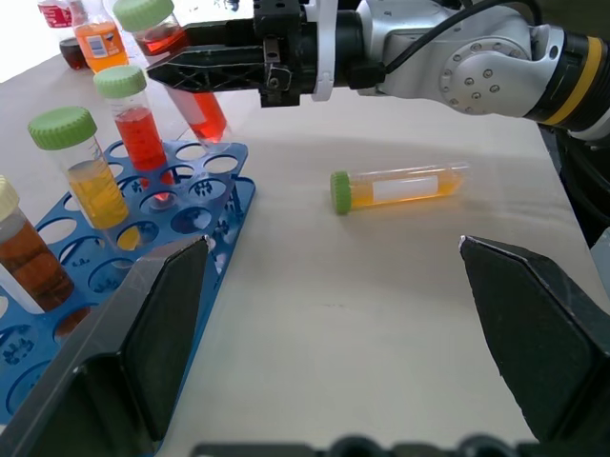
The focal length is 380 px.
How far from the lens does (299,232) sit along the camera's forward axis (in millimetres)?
320

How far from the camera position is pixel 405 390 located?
21.6cm

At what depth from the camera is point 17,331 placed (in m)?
0.212

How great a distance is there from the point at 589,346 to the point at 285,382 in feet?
0.622

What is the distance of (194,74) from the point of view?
0.784 ft

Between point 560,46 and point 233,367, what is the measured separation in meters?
0.284

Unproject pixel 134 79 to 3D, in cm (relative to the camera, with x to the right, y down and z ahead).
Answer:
(-10.2, -9.1, 22.4)

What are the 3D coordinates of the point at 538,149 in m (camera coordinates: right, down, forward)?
(0.245, -0.084, 0.390)

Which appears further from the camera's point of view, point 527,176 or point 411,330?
point 527,176

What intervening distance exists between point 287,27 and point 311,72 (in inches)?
1.23

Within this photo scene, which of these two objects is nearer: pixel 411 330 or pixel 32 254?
pixel 32 254

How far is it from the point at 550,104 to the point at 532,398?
24.0 cm

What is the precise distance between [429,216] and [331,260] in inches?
3.85

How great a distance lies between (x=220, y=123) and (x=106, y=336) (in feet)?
0.861

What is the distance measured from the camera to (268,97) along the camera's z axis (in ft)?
0.837

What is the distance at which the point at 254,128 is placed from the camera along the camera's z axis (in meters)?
0.460

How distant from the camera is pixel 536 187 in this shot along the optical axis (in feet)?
1.136

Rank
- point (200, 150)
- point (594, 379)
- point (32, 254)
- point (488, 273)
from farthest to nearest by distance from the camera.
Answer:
point (200, 150), point (32, 254), point (488, 273), point (594, 379)

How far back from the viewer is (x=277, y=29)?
0.223 m

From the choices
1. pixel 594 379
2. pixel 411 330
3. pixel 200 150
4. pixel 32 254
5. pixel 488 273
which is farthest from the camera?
pixel 200 150

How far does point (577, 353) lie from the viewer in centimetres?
6.1

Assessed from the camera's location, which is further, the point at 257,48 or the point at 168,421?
the point at 257,48

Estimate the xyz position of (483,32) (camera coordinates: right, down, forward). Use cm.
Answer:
(11.0, -12.2, 22.8)
